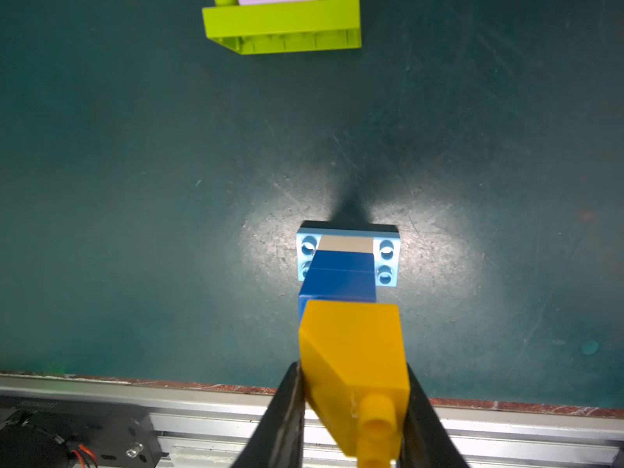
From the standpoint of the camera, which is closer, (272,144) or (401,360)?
(401,360)

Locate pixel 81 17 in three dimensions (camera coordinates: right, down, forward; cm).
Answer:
(-12.2, -10.8, 15.5)

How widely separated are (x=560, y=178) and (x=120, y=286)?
30.3 centimetres

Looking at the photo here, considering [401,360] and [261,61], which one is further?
[261,61]

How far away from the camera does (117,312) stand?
0.228m

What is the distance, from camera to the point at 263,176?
0.543ft

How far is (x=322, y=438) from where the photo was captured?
0.785ft

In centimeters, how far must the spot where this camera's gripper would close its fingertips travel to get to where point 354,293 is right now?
3.2

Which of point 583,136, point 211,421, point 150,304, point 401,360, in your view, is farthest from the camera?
point 211,421

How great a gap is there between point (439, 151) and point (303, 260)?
0.329 ft

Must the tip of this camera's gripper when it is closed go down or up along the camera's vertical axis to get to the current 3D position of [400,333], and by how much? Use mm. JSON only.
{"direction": "up", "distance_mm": 21}

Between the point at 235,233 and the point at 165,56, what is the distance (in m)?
0.099

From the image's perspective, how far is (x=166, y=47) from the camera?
0.152m

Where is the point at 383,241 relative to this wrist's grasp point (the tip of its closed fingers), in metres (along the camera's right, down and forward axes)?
(0.031, -0.045, 0.058)

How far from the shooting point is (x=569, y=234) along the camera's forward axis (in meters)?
0.140

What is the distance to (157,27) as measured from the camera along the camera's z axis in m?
0.149

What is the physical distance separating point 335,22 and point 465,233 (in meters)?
0.127

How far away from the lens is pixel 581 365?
0.168 meters

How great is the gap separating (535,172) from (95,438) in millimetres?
405

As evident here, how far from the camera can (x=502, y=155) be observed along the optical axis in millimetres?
134

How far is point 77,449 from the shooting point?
10.74 inches

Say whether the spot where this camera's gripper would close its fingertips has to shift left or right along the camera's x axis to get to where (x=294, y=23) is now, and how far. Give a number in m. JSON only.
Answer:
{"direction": "left", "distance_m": 0.019}

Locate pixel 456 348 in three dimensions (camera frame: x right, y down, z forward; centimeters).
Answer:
(10.7, 7.8, 18.2)

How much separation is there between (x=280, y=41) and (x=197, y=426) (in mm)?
297

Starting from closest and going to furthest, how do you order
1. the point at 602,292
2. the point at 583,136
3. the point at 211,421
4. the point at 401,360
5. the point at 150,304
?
the point at 401,360 < the point at 583,136 < the point at 602,292 < the point at 150,304 < the point at 211,421

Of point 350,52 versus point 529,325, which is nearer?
point 350,52

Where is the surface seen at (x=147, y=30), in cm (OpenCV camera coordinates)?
(-8.7, -10.2, 15.1)
